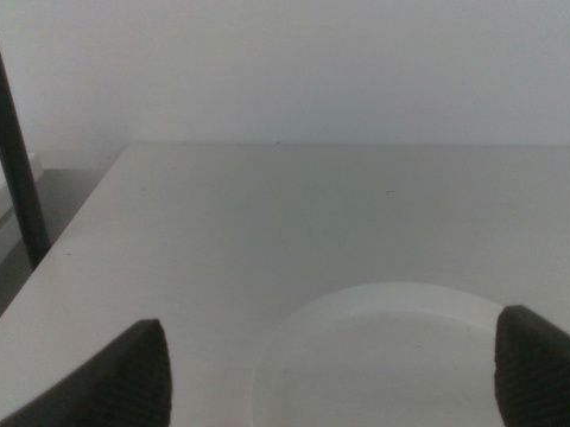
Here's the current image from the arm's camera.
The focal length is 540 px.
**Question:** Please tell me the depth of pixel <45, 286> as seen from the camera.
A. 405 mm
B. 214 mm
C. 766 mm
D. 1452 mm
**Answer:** A

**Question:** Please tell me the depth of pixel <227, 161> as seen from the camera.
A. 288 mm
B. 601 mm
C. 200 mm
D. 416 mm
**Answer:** B

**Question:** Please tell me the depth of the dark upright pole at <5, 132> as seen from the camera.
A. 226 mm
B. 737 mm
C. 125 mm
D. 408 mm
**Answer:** D

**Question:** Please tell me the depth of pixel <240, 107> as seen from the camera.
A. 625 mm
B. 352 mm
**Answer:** A

